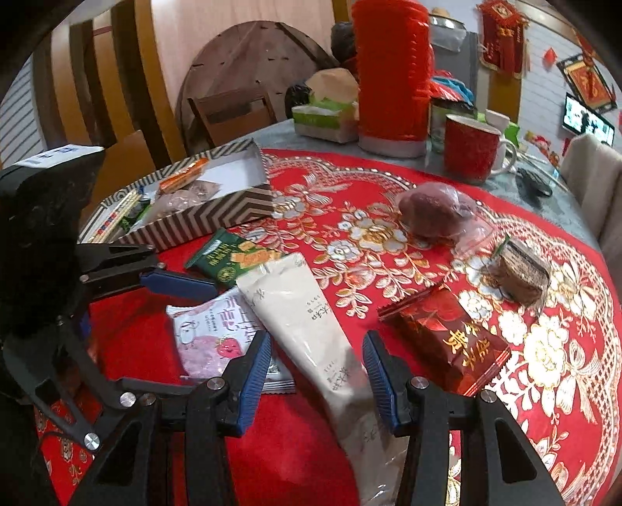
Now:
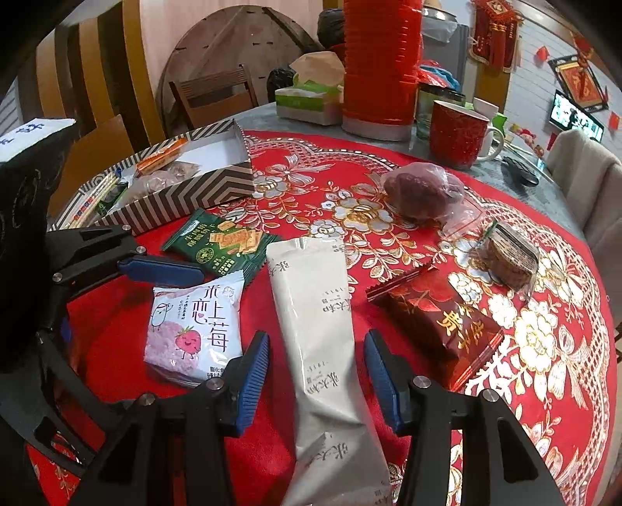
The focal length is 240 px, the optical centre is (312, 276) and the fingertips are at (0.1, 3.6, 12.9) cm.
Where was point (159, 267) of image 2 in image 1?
[175, 280]
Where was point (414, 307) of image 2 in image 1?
[422, 326]
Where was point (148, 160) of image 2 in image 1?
[170, 180]
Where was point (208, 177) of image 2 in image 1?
[229, 198]
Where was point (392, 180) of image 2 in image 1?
[406, 199]
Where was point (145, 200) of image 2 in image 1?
[168, 218]
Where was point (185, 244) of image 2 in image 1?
[207, 263]
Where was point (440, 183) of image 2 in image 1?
[451, 203]
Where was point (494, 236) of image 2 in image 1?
[505, 253]
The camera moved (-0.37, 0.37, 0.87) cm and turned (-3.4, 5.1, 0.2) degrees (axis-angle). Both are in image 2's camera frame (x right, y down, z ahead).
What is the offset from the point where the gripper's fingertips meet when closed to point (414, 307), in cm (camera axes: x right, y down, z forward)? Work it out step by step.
In image 1: (422, 326)
Lens distortion: too large to triangulate
Estimated depth ~ 11.3 cm
Right of the camera ~ 5.1 cm
Down from the camera ~ 1.6 cm
From the fingertips = (right, down, depth) - fingertips = (5.1, 1.6, 11.3) - (0.1, 3.6, 12.9) = (5.0, -2.0, -1.6) cm
Between the fingers? no
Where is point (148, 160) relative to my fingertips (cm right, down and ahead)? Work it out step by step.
In image 1: (170, 180)
Lens distortion: too large to triangulate
Estimated depth ~ 20.2 cm
Right of the camera ~ -18.6 cm
Down from the camera ~ -13.1 cm
From the fingertips = (right, down, depth) - fingertips = (-18.6, -13.1, 20.2) - (0.1, 3.6, 12.9) = (-18.7, -16.7, 7.3) cm
Between the fingers? no
